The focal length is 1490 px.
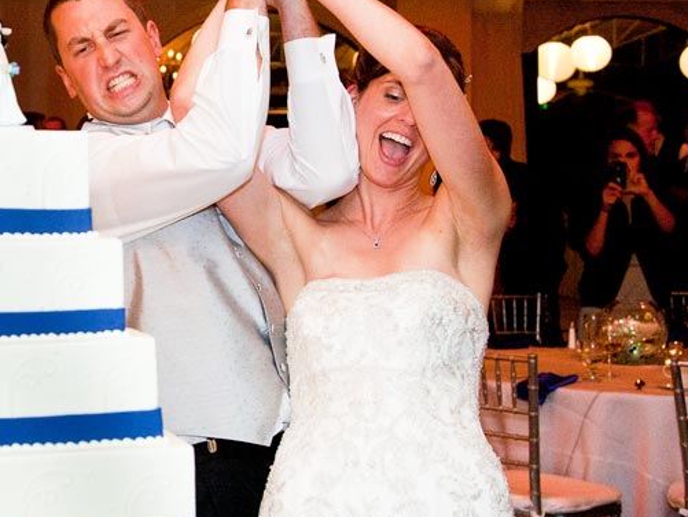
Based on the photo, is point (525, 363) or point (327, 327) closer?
point (327, 327)

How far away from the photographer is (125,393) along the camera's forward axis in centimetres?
174

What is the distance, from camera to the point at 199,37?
2.62 meters

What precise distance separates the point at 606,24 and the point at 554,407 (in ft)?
43.5

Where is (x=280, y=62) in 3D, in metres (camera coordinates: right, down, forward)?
(-0.68, -2.09, 15.95)

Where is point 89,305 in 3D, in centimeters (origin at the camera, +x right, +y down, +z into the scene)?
(-30, 6, 176)

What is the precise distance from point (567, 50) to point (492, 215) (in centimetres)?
868

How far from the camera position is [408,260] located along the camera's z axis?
2850mm

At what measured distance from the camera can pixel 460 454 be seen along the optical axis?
8.86 feet

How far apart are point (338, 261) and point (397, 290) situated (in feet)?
0.52

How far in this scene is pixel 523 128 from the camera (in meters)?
12.9

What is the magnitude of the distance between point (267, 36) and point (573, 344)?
4.89 m

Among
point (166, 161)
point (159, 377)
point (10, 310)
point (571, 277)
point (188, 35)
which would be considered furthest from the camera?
point (571, 277)

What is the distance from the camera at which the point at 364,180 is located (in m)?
2.92

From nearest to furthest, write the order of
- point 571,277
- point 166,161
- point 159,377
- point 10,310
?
point 10,310
point 166,161
point 159,377
point 571,277

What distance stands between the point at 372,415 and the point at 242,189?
19.0 inches

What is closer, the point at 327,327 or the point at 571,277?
the point at 327,327

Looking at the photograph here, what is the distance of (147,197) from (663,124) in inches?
584

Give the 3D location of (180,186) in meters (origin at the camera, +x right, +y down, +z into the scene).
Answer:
(-0.24, -0.11, 2.20)

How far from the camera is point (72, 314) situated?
68.9 inches

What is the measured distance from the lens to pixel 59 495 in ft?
5.49

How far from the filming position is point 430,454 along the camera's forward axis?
8.83ft
